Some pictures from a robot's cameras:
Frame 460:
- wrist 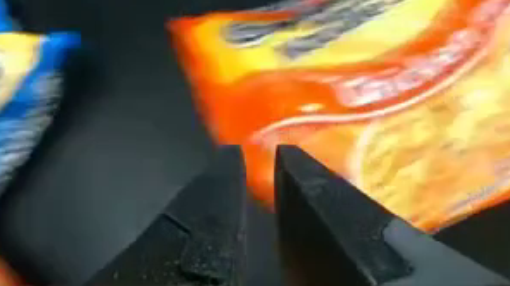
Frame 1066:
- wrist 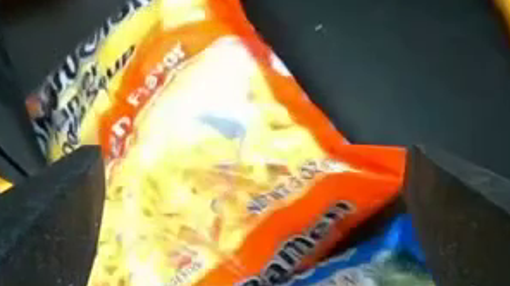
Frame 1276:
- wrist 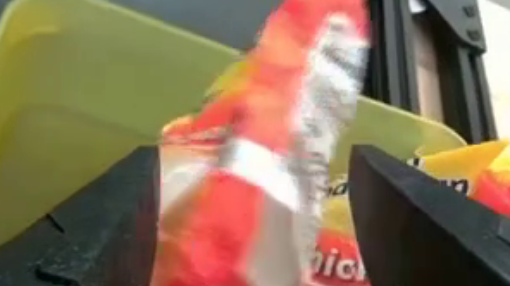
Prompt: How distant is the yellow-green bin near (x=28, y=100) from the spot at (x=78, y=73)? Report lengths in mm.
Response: 23

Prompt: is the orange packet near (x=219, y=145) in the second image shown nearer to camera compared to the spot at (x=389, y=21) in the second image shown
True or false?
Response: true

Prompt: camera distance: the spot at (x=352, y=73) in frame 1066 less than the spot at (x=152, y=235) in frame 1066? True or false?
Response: false

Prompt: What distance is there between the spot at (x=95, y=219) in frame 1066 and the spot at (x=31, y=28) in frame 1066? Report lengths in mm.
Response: 182

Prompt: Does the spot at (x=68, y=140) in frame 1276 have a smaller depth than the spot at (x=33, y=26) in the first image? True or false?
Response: true

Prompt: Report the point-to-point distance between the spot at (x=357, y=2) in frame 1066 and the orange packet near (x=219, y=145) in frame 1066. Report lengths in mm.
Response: 70

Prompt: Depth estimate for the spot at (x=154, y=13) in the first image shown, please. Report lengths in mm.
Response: 249

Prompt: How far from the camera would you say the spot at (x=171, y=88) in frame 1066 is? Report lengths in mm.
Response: 167

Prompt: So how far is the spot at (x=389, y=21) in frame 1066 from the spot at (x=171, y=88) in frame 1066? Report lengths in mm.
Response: 72

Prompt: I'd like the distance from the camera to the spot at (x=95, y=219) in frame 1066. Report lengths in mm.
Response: 99

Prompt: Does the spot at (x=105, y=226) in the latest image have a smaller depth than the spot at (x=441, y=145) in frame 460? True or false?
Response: true

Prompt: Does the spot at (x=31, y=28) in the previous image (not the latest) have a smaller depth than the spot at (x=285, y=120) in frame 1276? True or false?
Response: false

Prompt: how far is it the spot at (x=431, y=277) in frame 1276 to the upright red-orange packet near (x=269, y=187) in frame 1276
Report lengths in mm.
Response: 41

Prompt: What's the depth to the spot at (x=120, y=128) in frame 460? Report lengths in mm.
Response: 239

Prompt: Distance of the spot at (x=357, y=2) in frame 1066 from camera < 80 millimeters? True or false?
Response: false

